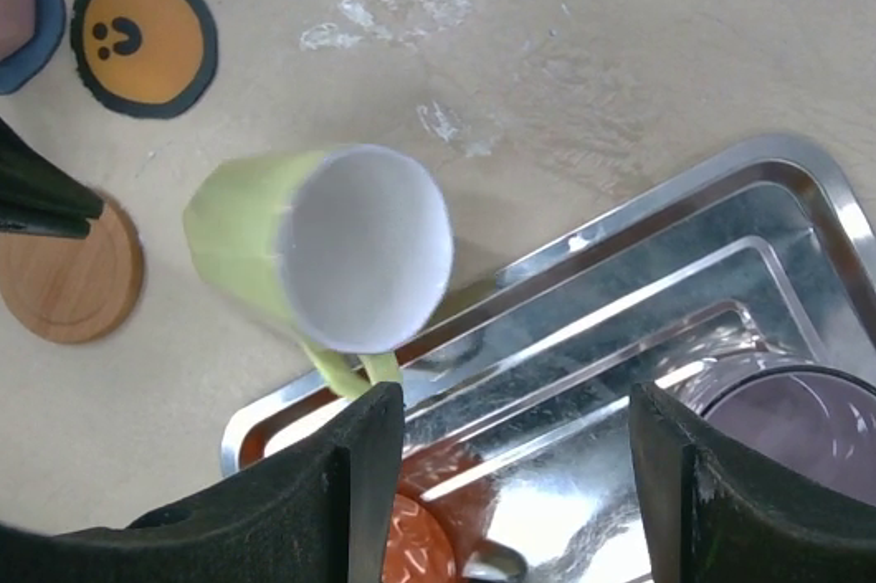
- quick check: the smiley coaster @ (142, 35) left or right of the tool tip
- It's left for the smiley coaster @ (142, 35).
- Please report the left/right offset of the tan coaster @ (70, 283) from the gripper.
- My estimate is 25.3 centimeters left.
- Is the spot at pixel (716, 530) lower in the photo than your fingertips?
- Yes.
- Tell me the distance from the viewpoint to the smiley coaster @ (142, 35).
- Roughly 35.2 centimeters from the viewpoint.
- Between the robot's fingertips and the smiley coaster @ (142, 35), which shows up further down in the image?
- In the image, the robot's fingertips appear further down.
